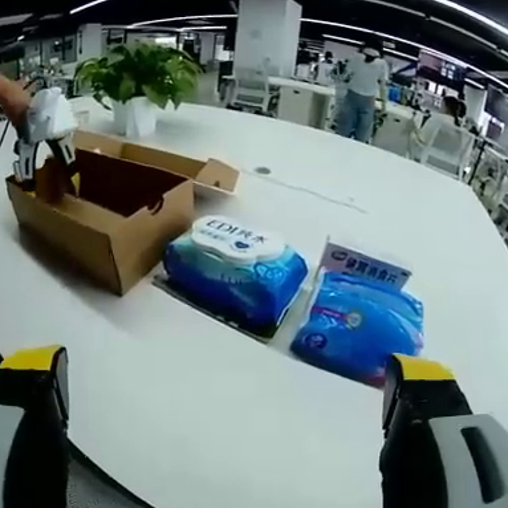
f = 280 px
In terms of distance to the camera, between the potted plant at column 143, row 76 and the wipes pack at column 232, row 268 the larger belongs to the potted plant.
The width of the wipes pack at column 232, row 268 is 13.9 centimetres.
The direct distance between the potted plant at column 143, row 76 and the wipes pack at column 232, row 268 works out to 66.8 centimetres.
